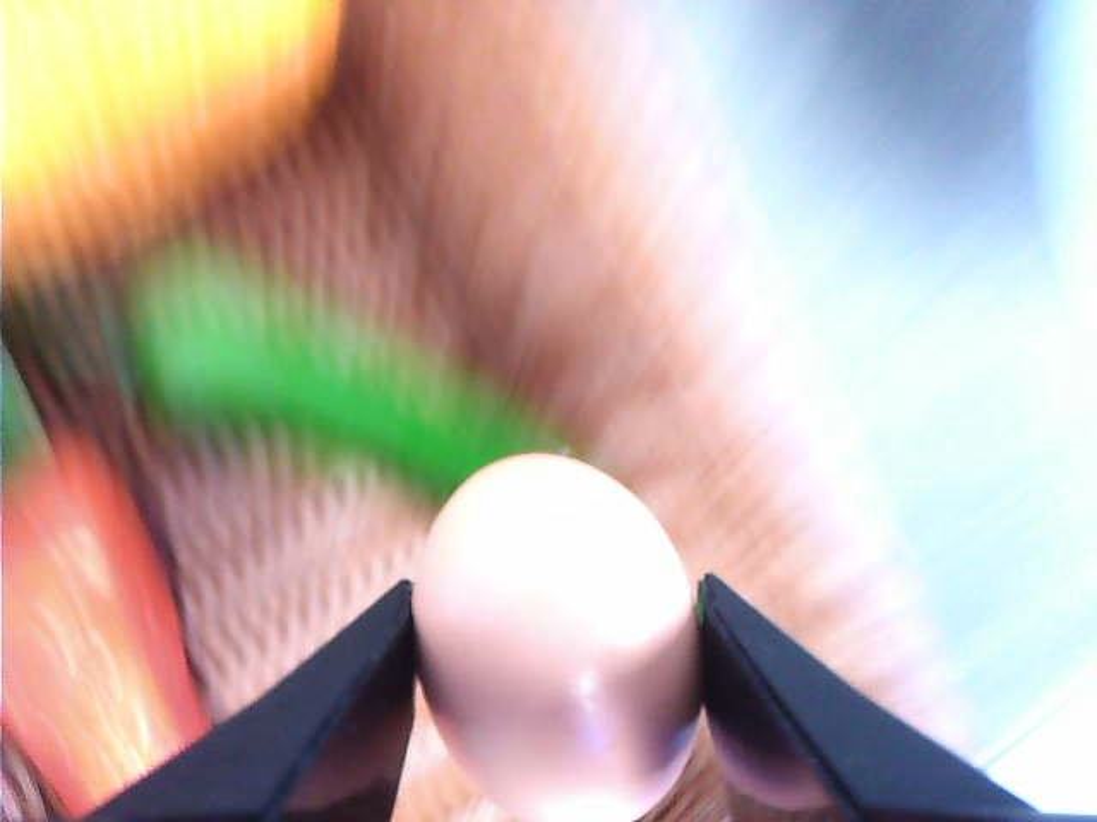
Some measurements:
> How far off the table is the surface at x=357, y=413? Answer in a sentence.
Its height is 1.5 inches.
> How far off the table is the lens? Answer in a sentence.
It's 8.4 inches up.
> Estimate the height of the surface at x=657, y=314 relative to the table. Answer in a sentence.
It's 2.0 inches up.
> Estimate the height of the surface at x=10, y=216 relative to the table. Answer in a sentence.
It's 1.4 inches up.
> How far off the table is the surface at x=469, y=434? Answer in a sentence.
Its height is 1.3 inches.
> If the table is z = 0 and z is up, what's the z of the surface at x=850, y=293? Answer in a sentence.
It's 0.0 inches up.
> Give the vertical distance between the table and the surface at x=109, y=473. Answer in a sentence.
Its height is 1.0 inches.
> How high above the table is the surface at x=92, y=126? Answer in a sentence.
Its height is 1.8 inches.
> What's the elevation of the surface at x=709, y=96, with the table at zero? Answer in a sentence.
Its height is 0.0 inches.
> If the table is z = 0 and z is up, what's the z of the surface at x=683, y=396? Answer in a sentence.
It's 1.9 inches up.
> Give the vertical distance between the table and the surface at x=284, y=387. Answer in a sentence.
Its height is 1.5 inches.
